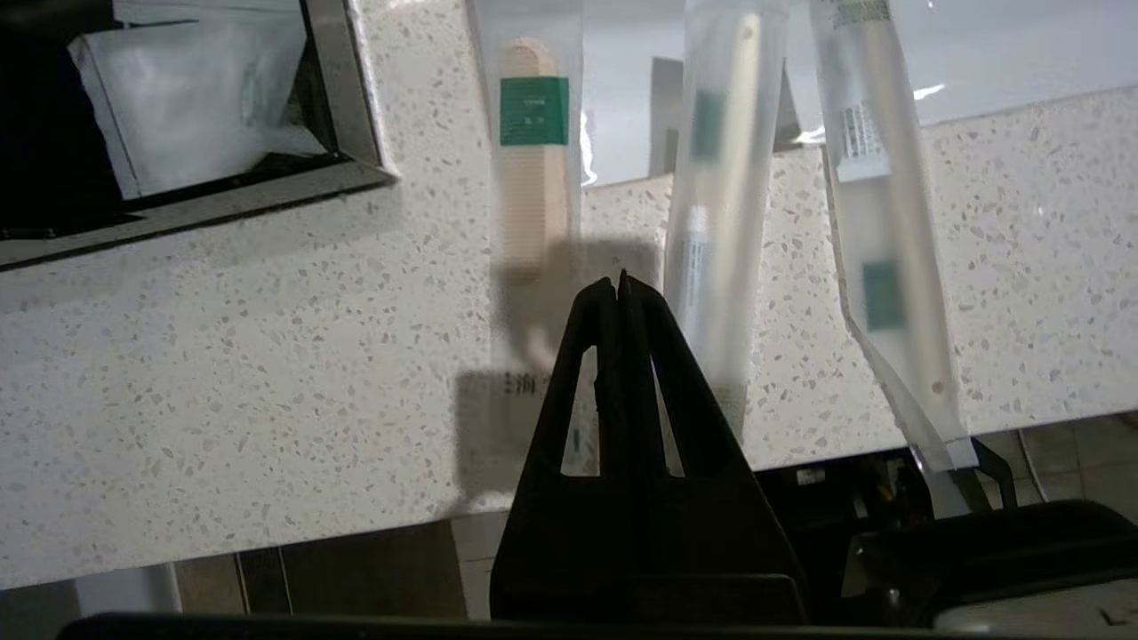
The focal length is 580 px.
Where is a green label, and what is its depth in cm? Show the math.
Position in the image: (535, 96)
Edges: (500, 111), (568, 111)
Size in pixels = 568 − 500 = 68 px
Actual size ≈ 2.8 cm
Distance = focal length × actual size ÷ size in pixels = 580 × 2.8 ÷ 68 = 23.9 cm
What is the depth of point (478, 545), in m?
1.187
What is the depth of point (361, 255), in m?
0.249
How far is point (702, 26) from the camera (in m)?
0.233
